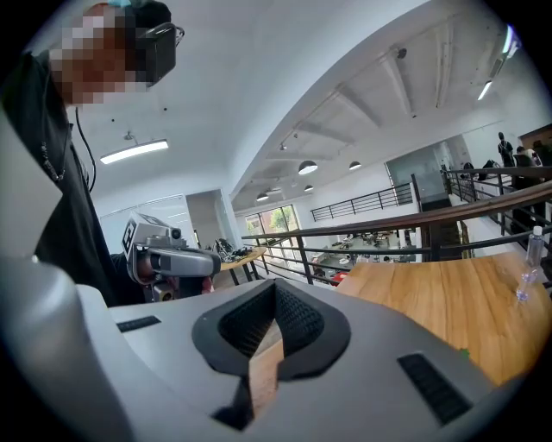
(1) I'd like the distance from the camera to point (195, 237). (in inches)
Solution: The depth is 99.1in.
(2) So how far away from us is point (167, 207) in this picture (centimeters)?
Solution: Maybe 233.3cm.
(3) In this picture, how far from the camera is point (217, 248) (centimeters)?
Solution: Close to 198.4cm.
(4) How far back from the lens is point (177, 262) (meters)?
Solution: Maybe 0.135m.
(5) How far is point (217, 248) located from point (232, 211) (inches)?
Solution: Just about 47.3in.
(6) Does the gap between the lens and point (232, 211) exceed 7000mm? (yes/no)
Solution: No.
